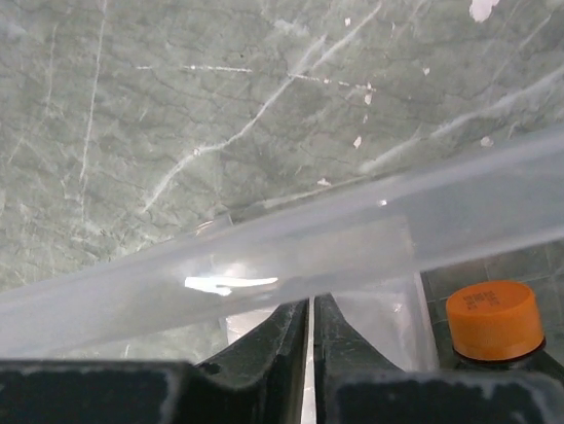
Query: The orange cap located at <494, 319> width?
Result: 2.8 cm
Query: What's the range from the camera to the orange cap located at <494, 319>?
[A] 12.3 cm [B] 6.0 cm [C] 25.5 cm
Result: A
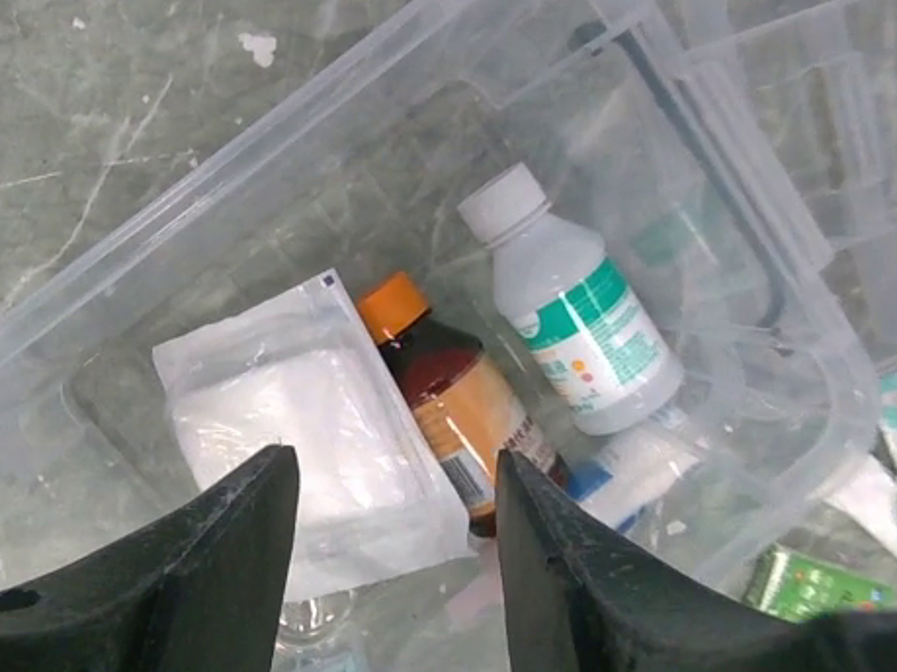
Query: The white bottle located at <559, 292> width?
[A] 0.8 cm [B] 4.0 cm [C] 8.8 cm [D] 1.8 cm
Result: B
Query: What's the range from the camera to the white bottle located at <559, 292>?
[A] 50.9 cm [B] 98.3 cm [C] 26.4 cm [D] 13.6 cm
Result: C
